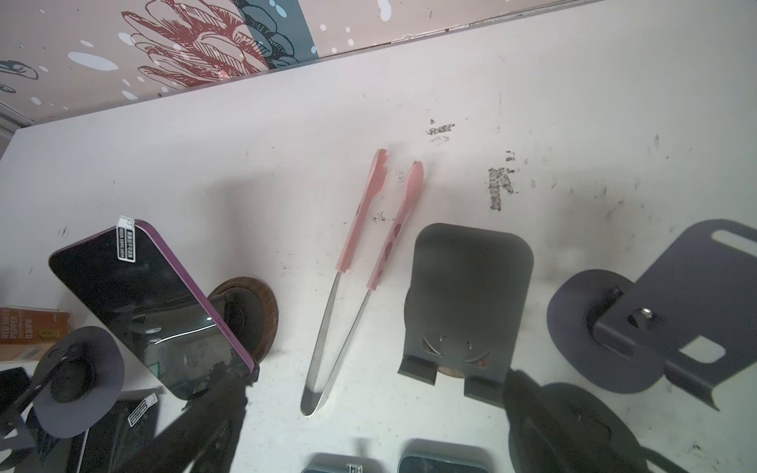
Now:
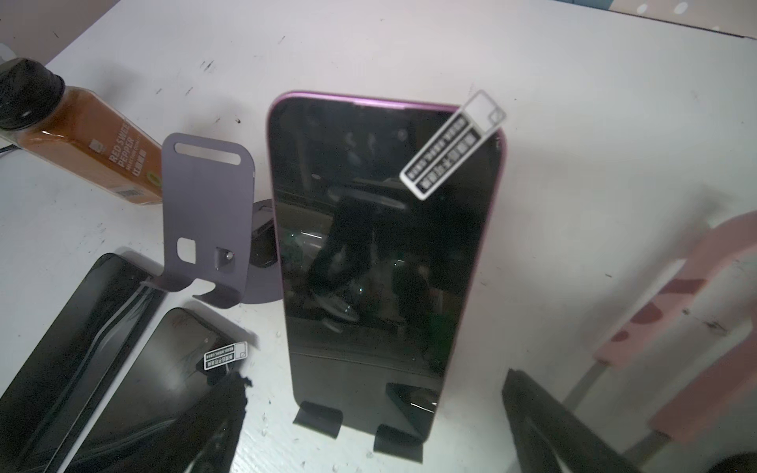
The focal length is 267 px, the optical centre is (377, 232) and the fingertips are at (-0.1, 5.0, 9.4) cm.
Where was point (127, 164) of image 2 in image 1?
[19, 334]
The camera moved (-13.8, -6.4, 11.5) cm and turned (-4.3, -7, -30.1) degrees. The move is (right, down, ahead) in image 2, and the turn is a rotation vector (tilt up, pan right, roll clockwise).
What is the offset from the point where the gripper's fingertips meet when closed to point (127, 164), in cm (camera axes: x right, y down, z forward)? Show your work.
In image 1: (19, 334)
Lens distortion: small, but non-square pixels can throw off triangulation
Depth ≈ 20.3 cm
Right of the camera ≈ -19.1 cm
Down from the camera ≈ -4.9 cm
Offset = (right, down, depth) - fingertips = (-19.1, -4.9, 20.3) - (-0.1, 5.0, 9.4) = (-19.0, -9.9, 10.9) cm
Between the fingers? no
